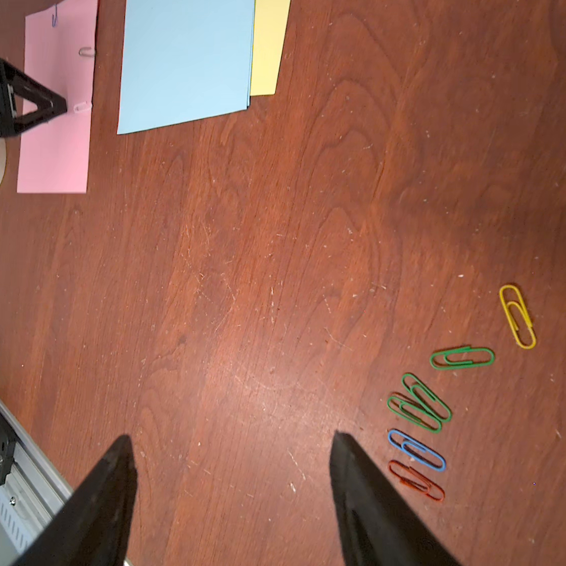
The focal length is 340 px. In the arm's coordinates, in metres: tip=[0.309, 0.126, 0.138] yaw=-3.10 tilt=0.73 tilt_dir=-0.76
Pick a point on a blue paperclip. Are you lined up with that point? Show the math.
Blue paperclip: at (409, 440)
Spot straight below the gripper: (352, 359)
Gap right in the image ~ 0.030 m
Gap up in the image ~ -0.037 m
Image right, in the arm's axes = (cos(yaw), sin(yaw)) = (cos(-3.10), sin(-3.10)) = (-0.999, -0.042)
Image up, in the arm's axes = (-sin(yaw), cos(yaw)) = (0.042, -0.999)
Move = gap right * image right + gap up * image up = 0.030 * (-0.999, -0.042) + (-0.037) * (0.042, -0.999) = (-0.032, 0.036) m
Goal = tip + move = (0.309, 0.126) + (-0.032, 0.036) = (0.277, 0.162) m
Distance to move = sqrt((-0.032)**2 + 0.036**2) = 0.048 m
Lined up (within 0.02 m)? 0.048 >= 0.02, so no
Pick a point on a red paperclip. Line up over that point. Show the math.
Red paperclip: at (409, 482)
Spot straight below the gripper: (352, 359)
Gap right in the image ~ 0.031 m
Gap up in the image ~ -0.058 m
Image right, in the arm's axes = (cos(yaw), sin(yaw)) = (cos(-3.10), sin(-3.10)) = (-0.999, -0.042)
Image up, in the arm's axes = (-sin(yaw), cos(yaw)) = (0.042, -0.999)
Move = gap right * image right + gap up * image up = 0.031 * (-0.999, -0.042) + (-0.058) * (0.042, -0.999) = (-0.033, 0.057) m
Goal = tip + move = (0.309, 0.126) + (-0.033, 0.057) = (0.276, 0.183) m
Distance to move = sqrt((-0.033)**2 + 0.057**2) = 0.066 m
Lined up before moving (within 0.02 m)? 0.066 >= 0.02, so no
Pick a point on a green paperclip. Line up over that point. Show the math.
Green paperclip: at (450, 364)
Spot straight below the gripper: (352, 359)
Gap right in the image ~ 0.050 m
Gap up in the image ~ 0.004 m
Image right, in the arm's axes = (cos(yaw), sin(yaw)) = (cos(-3.10), sin(-3.10)) = (-0.999, -0.042)
Image up, in the arm's axes = (-sin(yaw), cos(yaw)) = (0.042, -0.999)
Move = gap right * image right + gap up * image up = 0.050 * (-0.999, -0.042) + 0.004 * (0.042, -0.999) = (-0.050, -0.006) m
Goal = tip + move = (0.309, 0.126) + (-0.050, -0.006) = (0.259, 0.120) m
Distance to move = sqrt((-0.050)**2 + (-0.006)**2) = 0.050 m
Lined up before moving (within 0.02 m)? 0.050 >= 0.02, so no
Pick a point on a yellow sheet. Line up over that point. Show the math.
Yellow sheet: at (264, 38)
Spot straight below the gripper: (352, 359)
Gap right in the image ~ -0.058 m
Gap up in the image ~ 0.204 m
Image right, in the arm's axes = (cos(yaw), sin(yaw)) = (cos(-3.10), sin(-3.10)) = (-0.999, -0.042)
Image up, in the arm's axes = (-sin(yaw), cos(yaw)) = (0.042, -0.999)
Move = gap right * image right + gap up * image up = -0.058 * (-0.999, -0.042) + 0.204 * (0.042, -0.999) = (0.067, -0.201) m
Goal = tip + move = (0.309, 0.126) + (0.067, -0.201) = (0.376, -0.075) m
Distance to move = sqrt(0.067**2 + (-0.201)**2) = 0.212 m
Lined up before moving (within 0.02 m)? 0.212 >= 0.02, so no
